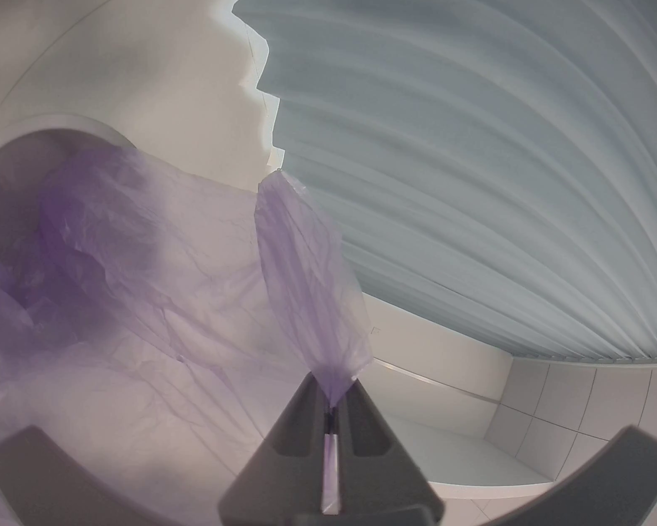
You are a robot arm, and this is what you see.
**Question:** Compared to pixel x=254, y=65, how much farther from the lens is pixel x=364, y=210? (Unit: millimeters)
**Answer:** About 391 millimeters.

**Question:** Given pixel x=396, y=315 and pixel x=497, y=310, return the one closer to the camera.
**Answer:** Pixel x=497, y=310.

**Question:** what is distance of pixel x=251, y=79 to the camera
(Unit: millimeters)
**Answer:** About 463 millimeters.

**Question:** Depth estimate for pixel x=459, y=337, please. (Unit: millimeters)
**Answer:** About 2135 millimeters.

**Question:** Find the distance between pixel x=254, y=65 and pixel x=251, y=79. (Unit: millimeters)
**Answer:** About 41 millimeters.

